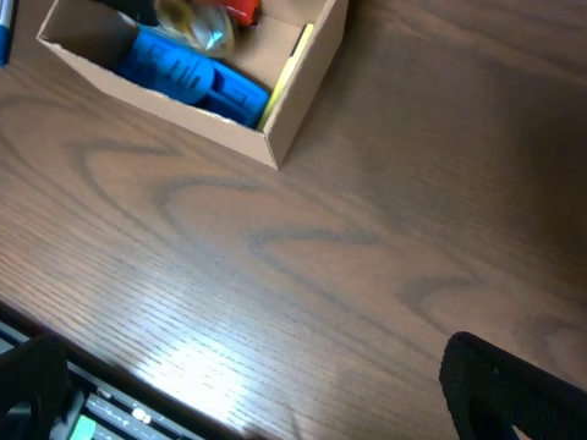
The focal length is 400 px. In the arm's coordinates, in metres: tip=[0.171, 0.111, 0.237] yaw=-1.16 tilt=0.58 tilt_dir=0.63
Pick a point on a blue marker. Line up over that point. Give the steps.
Blue marker: pixel (0, 60)
Spot straight below the gripper: (293, 298)
Gap right in the image ≈ -0.292 m
Gap up in the image ≈ 0.231 m
Image right, in the arm's axes = (cos(yaw), sin(yaw)) = (cos(-1.16), sin(-1.16)) = (0.399, -0.917)
Image up, in the arm's axes = (-sin(yaw), cos(yaw)) = (0.917, 0.399)
Move = gap right × image right + gap up × image up = -0.292 × (0.399, -0.917) + 0.231 × (0.917, 0.399) = (0.095, 0.360) m
New position = tip + move = (0.171, 0.111) + (0.095, 0.360) = (0.266, 0.471) m
Distance to move = √(0.095² + 0.360²) = 0.372 m
Lined up to begin with (within 0.02 m)? 0.372 ≥ 0.02, so no
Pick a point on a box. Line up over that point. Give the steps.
Box: pixel (87, 34)
Spot straight below the gripper: (293, 298)
Gap right in the image ≈ -0.170 m
Gap up in the image ≈ 0.219 m
Image right, in the arm's axes = (cos(yaw), sin(yaw)) = (cos(-1.16), sin(-1.16)) = (0.399, -0.917)
Image up, in the arm's axes = (-sin(yaw), cos(yaw)) = (0.917, 0.399)
Move = gap right × image right + gap up × image up = -0.170 × (0.399, -0.917) + 0.219 × (0.917, 0.399) = (0.133, 0.243) m
New position = tip + move = (0.171, 0.111) + (0.133, 0.243) = (0.304, 0.354) m
Distance to move = √(0.133² + 0.243²) = 0.277 m
Lined up to begin with (within 0.02 m)? 0.277 ≥ 0.02, so no
